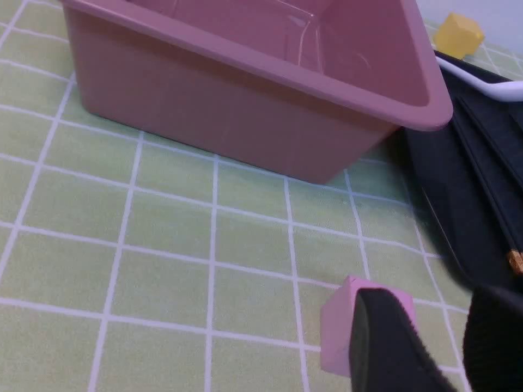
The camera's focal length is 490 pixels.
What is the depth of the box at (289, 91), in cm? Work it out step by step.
Real span ~ 21.1 cm
Edges: (80, 91), (447, 91)
Apparent span = 447 - 80 = 367 px
Depth = focal length * real span / apparent span = 490 * 21.1 / 367 = 28.2 cm
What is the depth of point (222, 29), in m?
0.426
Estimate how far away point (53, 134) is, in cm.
28.3
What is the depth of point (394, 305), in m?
0.104
